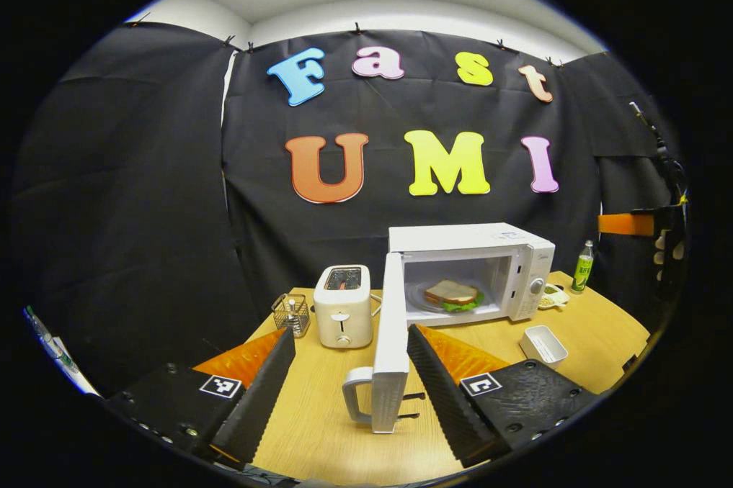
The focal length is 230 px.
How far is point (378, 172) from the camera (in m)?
0.834
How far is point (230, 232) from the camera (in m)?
0.799
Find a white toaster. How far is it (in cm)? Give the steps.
Pixel: (343, 287)
Edges: (314, 308), (370, 305)
Size in pixels = √((370 − 314)² + (308 − 305)²) = 56 px
Actual size ≈ 11.7 cm
Distance = focal length × actual size / size in pixels = 230 × 11.7 / 56 = 48.1 cm
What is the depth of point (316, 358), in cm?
43.9
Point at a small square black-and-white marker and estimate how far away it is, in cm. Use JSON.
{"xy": [221, 386], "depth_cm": 6.1}
